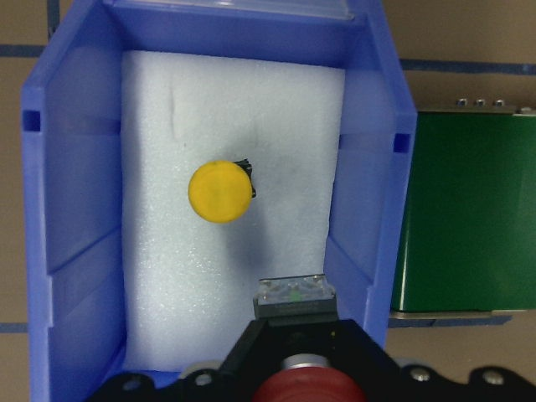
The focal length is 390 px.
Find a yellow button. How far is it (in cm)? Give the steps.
Location: (220, 188)
Opposite edges: (188, 191), (251, 191)
Span in pixels = 251 - 188 = 63 px
Actual span: about 3.7 cm
Depth = focal length * actual span / span in pixels = 390 * 3.7 / 63 = 22.9 cm
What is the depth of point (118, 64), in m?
0.286
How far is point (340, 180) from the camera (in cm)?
29.7
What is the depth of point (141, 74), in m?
0.292
